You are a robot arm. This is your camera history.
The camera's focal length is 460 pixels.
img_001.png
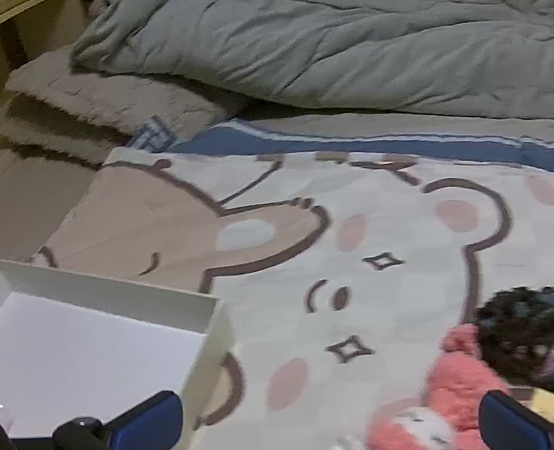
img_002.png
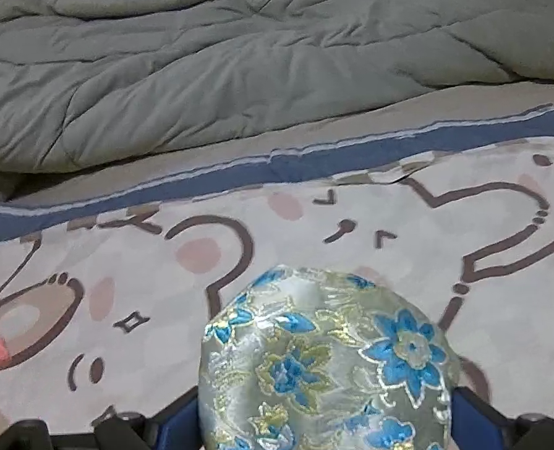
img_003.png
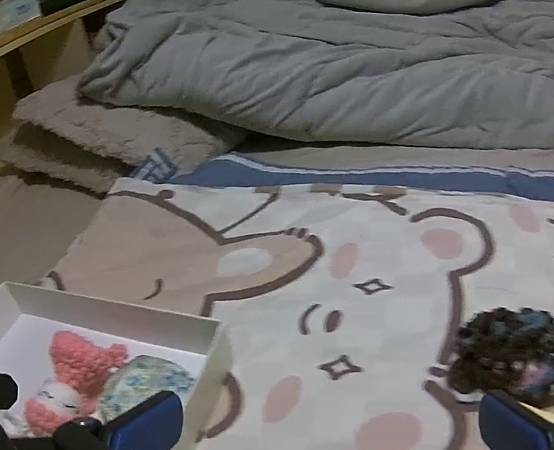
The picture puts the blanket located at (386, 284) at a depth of 43.1 centimeters.
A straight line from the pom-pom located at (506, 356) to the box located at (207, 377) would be 23.3 centimeters long.
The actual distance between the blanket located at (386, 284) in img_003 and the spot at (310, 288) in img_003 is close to 7.4 centimeters.
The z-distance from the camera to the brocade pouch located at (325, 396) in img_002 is 11.1 centimeters.
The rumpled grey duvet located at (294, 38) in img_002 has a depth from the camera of 67.0 centimeters.
